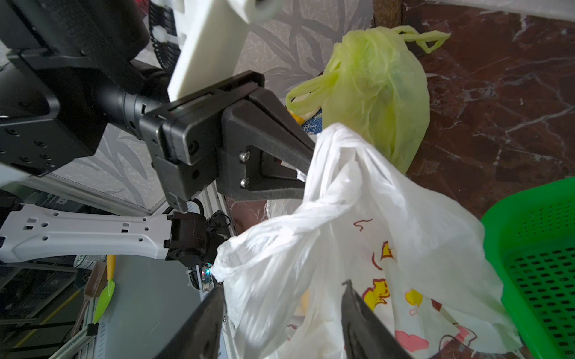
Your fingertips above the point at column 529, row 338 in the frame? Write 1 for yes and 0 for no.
1
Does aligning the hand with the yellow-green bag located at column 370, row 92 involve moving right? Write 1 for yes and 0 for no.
1
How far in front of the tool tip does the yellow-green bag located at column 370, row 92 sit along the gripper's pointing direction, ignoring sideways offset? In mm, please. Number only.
269
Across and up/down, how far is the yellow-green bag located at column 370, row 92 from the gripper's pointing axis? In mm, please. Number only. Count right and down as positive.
(133, -62)
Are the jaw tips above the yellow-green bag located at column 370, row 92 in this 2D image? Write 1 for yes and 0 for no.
0
